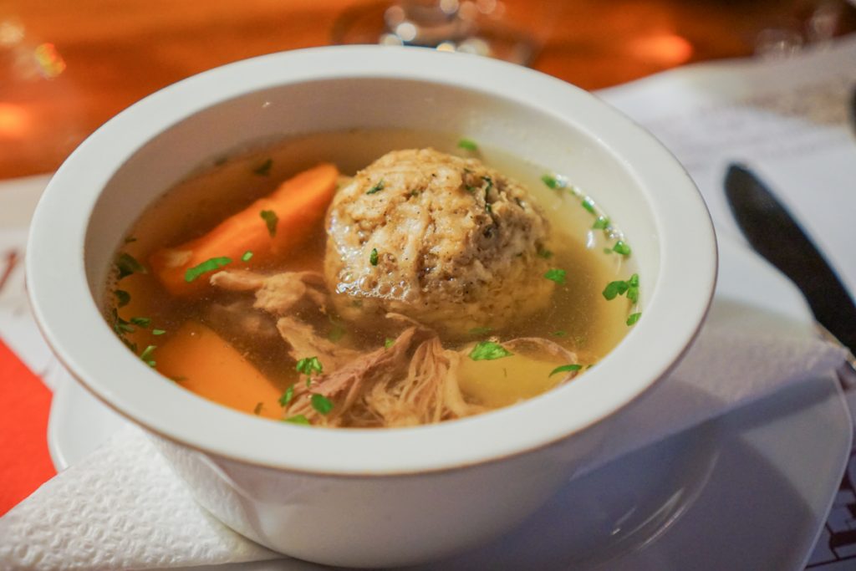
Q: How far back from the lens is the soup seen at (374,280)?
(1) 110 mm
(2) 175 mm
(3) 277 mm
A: (3) 277 mm
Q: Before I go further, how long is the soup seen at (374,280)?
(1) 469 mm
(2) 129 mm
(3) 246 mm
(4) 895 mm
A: (2) 129 mm
